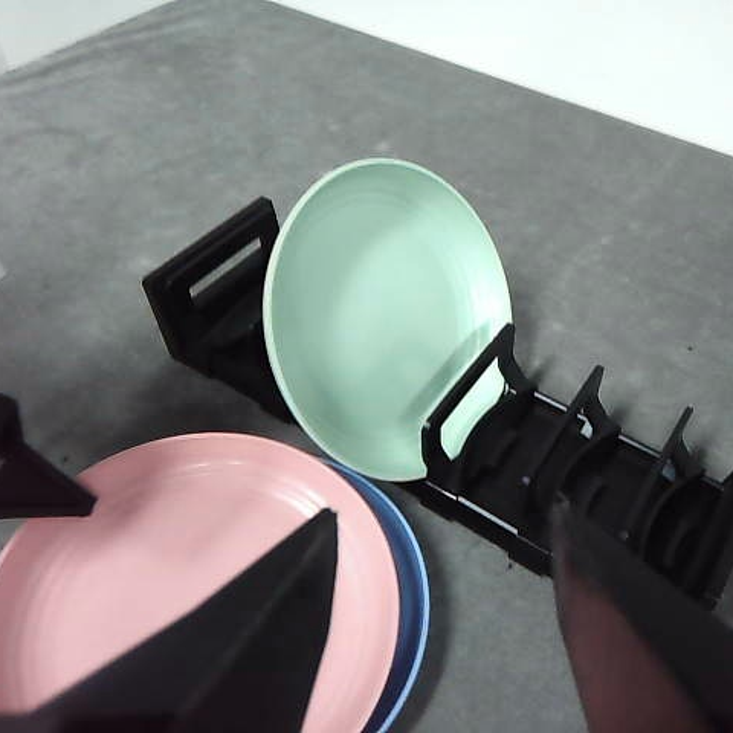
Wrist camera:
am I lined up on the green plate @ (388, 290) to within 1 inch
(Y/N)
N
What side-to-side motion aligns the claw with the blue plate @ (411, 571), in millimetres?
Left 19 millimetres
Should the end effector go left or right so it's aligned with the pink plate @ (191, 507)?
Left
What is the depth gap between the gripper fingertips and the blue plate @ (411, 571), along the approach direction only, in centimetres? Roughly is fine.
22 centimetres
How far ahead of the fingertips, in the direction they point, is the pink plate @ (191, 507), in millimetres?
257 millimetres
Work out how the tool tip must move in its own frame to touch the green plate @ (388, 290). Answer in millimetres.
Left 36 millimetres / down 45 millimetres / forward 332 millimetres
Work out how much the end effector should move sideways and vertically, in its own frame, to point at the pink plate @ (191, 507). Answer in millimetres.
Left 153 millimetres / down 162 millimetres
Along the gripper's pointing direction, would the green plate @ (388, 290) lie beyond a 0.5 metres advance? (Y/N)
N
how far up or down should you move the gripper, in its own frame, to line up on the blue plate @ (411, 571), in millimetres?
Down 183 millimetres
